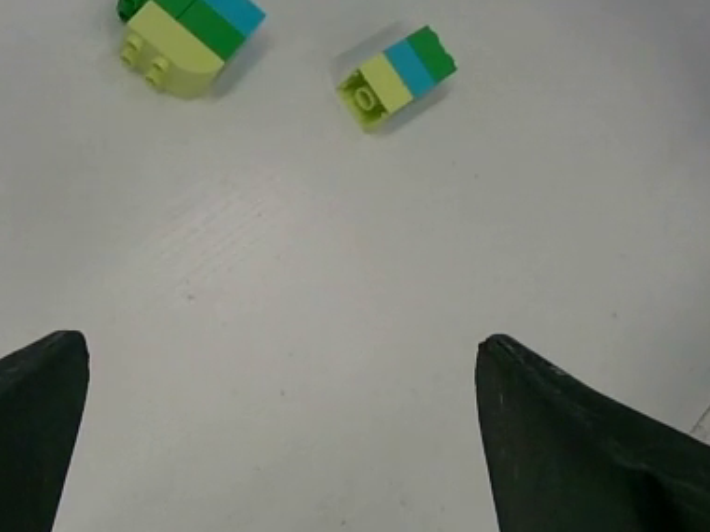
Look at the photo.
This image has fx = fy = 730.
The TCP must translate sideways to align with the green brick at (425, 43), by 7.4 centimetres to the right.
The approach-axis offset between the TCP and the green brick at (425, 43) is 28.0 centimetres.
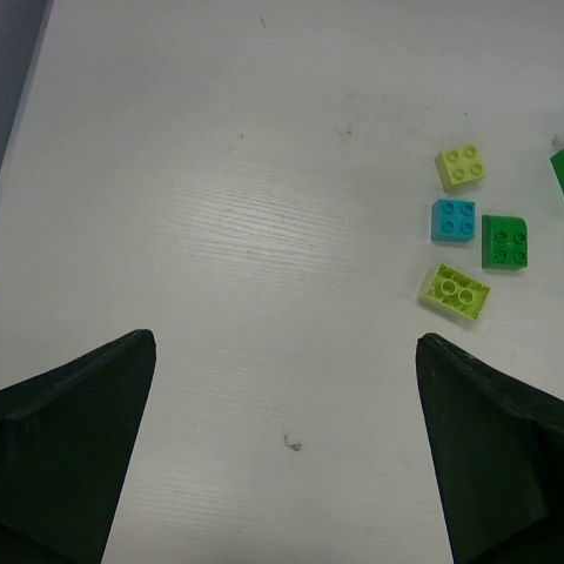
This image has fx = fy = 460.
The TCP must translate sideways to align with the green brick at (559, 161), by 23.4 centimetres to the right.
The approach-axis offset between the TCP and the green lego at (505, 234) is 19.4 centimetres.
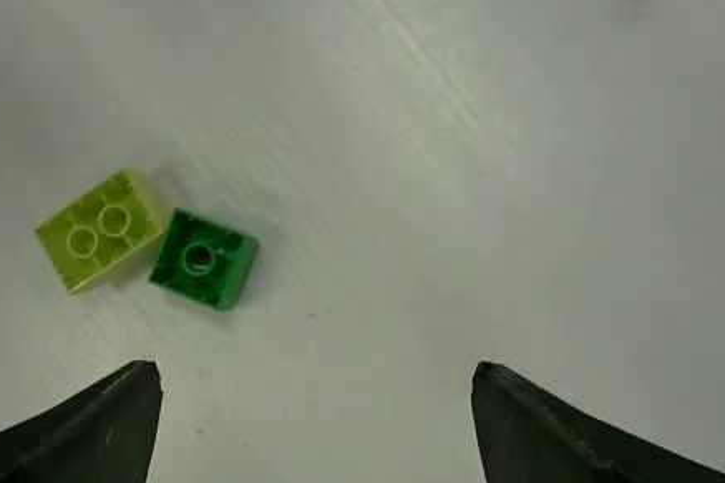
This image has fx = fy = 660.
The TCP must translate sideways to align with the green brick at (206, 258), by 4.4 centimetres to the left.
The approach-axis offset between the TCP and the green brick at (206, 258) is 10.0 centimetres.
